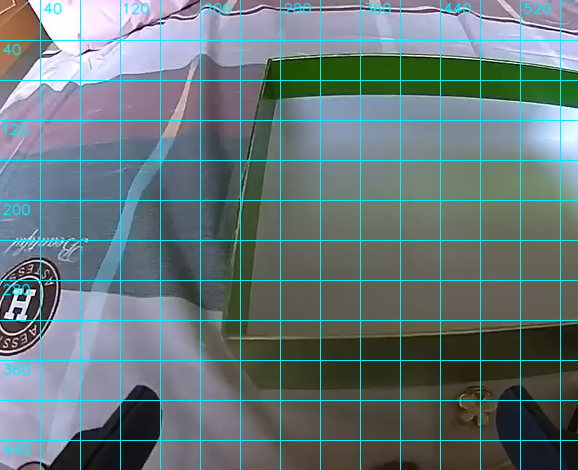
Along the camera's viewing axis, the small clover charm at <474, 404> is 7.2 inches out.
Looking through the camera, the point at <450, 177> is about 11.1 inches away.
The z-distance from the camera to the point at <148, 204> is 11.9 inches.
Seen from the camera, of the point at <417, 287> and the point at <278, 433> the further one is the point at <417, 287>.
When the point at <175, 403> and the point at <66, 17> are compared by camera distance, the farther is the point at <66, 17>.
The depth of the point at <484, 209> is 10.3 inches.
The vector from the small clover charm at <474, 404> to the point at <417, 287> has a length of 3.0 inches.
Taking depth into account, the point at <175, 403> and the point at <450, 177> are 9.3 inches apart.
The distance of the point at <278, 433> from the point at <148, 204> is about 7.6 inches.
